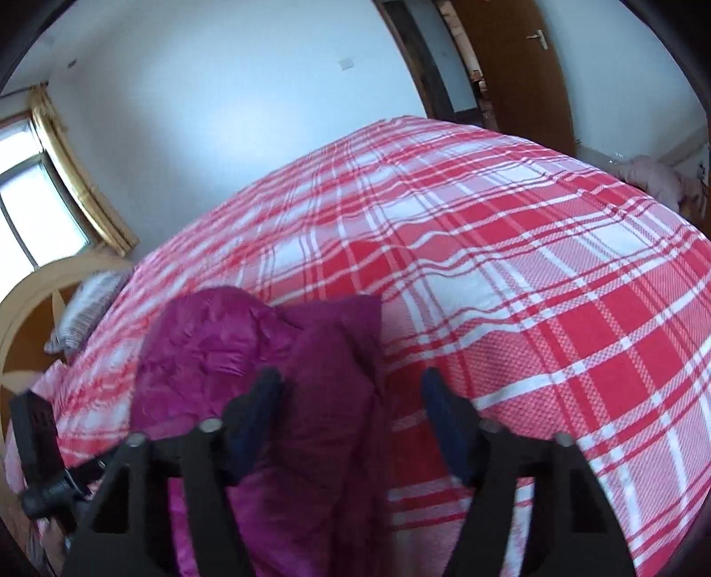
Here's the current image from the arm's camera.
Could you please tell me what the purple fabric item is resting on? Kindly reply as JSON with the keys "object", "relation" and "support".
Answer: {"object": "purple fabric item", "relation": "on", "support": "bed with a red and white plaid cover"}
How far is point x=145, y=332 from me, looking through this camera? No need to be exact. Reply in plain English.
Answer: Depth: 431 millimeters.
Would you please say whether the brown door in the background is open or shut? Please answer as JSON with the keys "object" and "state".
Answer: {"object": "brown door", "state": "open"}
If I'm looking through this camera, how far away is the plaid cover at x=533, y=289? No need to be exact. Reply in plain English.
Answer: About 150 millimeters.
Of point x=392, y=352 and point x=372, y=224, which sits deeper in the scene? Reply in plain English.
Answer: Point x=372, y=224, I'd say.
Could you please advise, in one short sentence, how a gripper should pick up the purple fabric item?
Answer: Pinch a raised fold gently and lift slowly, taking care not to catch the bed cover beneath.
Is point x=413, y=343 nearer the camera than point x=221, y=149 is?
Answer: yes
